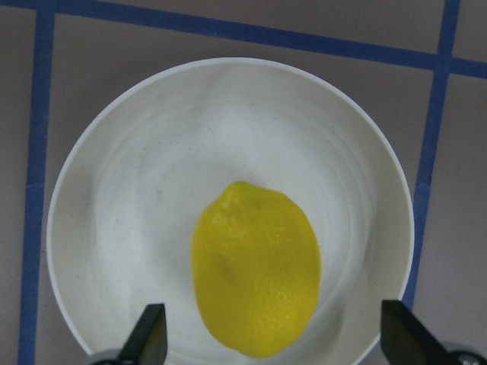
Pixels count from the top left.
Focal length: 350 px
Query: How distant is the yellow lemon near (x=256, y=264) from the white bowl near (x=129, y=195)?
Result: ~92 mm
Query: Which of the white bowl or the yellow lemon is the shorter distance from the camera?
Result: the yellow lemon
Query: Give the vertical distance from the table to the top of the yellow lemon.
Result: ~66 mm
